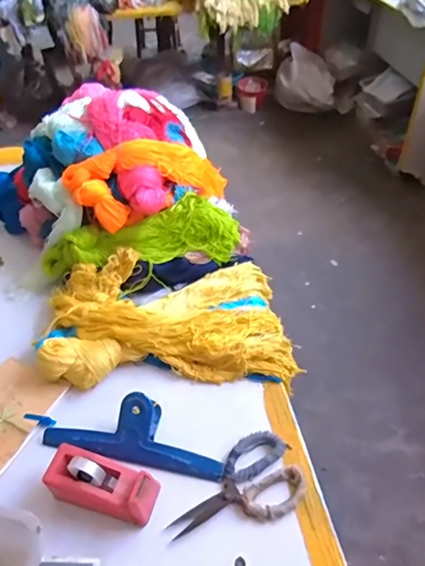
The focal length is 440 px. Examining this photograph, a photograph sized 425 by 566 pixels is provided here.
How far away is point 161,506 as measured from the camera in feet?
2.106

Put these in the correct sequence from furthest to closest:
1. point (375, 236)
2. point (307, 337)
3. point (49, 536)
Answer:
point (375, 236)
point (307, 337)
point (49, 536)

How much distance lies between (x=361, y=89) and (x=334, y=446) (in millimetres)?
2069

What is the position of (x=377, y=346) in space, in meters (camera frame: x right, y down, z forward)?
(0.616, 0.236, 1.641)

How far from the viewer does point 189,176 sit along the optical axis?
3.136 ft

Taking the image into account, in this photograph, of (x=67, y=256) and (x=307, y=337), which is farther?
(x=307, y=337)

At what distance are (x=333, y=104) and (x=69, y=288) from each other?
2.300 meters

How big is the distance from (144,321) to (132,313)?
0.089 ft

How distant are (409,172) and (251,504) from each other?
6.739 ft

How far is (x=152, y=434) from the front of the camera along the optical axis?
2.292 ft

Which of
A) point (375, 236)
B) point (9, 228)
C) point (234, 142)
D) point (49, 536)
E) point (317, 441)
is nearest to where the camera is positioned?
point (49, 536)

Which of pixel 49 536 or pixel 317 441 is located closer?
pixel 49 536

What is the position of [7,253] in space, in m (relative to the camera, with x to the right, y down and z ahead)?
(-0.503, -0.072, 1.081)

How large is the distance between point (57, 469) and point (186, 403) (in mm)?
225

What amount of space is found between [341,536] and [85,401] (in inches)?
33.06

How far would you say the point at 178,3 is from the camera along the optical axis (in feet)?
8.167

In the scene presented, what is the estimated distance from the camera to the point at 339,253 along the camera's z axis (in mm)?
1926

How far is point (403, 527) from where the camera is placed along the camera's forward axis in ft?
3.984

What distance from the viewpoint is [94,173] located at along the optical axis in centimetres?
89.5

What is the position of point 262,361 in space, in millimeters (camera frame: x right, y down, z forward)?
(87, 139, 775)

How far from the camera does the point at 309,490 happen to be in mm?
641

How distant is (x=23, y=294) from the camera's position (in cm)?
96.2

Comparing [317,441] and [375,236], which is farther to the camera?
[375,236]
